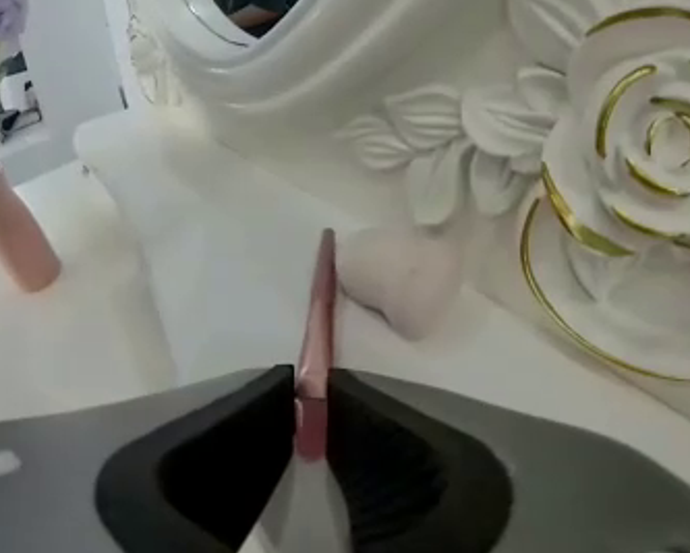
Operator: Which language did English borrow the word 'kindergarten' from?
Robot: German
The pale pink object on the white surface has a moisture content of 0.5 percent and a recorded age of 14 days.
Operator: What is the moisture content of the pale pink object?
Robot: 0.5 percent
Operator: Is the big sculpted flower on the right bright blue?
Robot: No, it is white with gold trim.
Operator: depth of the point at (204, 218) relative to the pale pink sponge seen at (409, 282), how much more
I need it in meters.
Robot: 0.069 m.
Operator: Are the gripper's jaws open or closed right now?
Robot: Closed around a pink stick
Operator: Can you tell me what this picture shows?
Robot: A gripper with black-tipped jaws holds a slim pink stick over a white surface, beside a soft-looking pale pink object and ornate white decor with a gold-trimmed rose.
